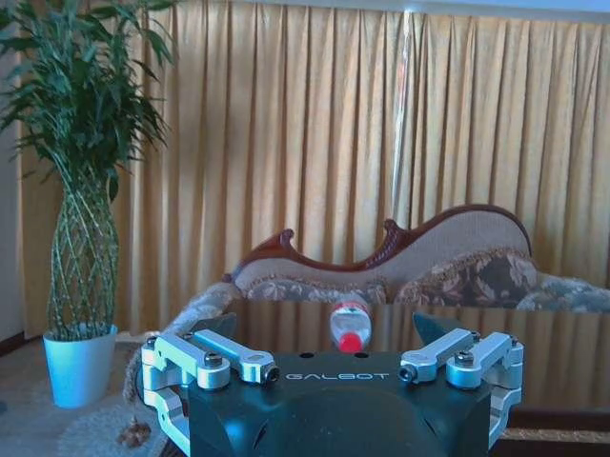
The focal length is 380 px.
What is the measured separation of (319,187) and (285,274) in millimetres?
833

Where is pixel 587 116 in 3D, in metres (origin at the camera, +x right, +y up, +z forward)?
(1.974, 0.825, 2.611)

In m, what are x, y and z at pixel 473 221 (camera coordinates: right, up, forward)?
(0.913, 0.069, 2.046)

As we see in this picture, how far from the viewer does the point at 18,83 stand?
7.301 feet

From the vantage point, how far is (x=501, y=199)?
8.577ft

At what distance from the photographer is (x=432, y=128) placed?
2.58 m

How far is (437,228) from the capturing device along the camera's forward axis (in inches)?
81.47

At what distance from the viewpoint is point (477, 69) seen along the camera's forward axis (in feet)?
8.44

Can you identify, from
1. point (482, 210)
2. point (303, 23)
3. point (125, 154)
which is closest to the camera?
point (125, 154)

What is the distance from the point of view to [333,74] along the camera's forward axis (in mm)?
2510

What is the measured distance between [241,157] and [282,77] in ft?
1.97

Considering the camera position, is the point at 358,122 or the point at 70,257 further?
the point at 358,122

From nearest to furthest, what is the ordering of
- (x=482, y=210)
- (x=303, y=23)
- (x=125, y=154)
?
(x=125, y=154) < (x=482, y=210) < (x=303, y=23)

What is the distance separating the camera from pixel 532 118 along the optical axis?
2.59 meters

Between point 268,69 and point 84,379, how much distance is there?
210.7cm

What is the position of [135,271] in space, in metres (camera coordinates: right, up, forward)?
(-1.152, -0.257, 2.530)

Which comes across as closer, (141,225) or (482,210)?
(482,210)

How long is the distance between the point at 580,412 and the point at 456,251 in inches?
63.40

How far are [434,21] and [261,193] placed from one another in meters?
1.66

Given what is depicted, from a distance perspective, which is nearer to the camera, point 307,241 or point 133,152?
point 133,152

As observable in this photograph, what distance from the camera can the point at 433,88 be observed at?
8.400ft

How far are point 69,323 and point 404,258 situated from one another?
177.8 cm

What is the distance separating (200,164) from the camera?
2.54 m
